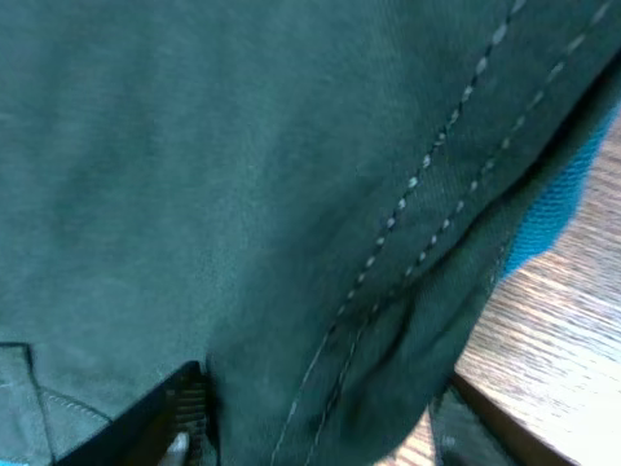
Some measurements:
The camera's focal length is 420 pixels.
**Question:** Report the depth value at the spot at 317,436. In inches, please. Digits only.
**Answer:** 4.1

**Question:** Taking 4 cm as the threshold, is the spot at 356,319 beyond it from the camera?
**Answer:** Yes.

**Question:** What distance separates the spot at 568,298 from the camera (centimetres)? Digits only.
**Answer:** 9.7

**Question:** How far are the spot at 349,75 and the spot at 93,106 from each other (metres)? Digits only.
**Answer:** 0.069

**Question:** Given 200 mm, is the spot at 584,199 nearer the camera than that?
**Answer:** Yes.

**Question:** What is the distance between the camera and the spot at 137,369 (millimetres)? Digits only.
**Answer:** 131

